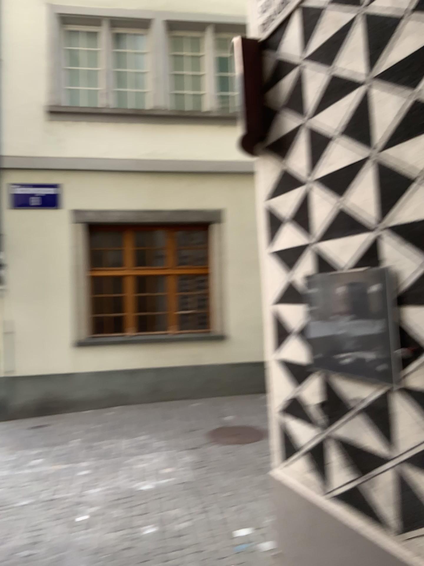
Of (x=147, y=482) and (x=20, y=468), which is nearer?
(x=147, y=482)

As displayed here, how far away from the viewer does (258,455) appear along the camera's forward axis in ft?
16.0

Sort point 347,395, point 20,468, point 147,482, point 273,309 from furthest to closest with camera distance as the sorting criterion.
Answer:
point 20,468 > point 147,482 > point 273,309 > point 347,395

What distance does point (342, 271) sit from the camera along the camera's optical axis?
1828 millimetres

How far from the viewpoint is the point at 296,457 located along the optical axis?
7.17 feet

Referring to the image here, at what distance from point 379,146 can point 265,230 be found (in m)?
0.82

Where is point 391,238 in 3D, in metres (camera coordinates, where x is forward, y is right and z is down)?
(1.59, 0.59, -0.14)

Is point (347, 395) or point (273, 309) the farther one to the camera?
point (273, 309)

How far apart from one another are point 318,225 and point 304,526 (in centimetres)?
129

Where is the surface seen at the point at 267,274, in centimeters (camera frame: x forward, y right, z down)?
(242, 28, -4)

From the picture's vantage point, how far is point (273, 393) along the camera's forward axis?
2.29m

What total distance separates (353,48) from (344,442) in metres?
1.47

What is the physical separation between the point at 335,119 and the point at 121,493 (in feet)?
11.8

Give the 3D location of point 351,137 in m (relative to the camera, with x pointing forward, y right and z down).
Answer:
(1.76, 0.51, -0.53)

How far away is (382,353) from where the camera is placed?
1.63m

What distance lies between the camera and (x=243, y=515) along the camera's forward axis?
11.6 feet

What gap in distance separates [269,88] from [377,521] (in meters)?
1.94

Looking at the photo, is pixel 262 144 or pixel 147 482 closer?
pixel 262 144

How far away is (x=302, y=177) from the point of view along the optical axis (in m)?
2.07

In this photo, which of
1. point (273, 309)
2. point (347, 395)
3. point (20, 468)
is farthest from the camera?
point (20, 468)

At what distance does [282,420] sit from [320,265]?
778 millimetres

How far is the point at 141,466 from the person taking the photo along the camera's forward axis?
476 cm

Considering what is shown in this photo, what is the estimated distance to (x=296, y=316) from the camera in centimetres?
213
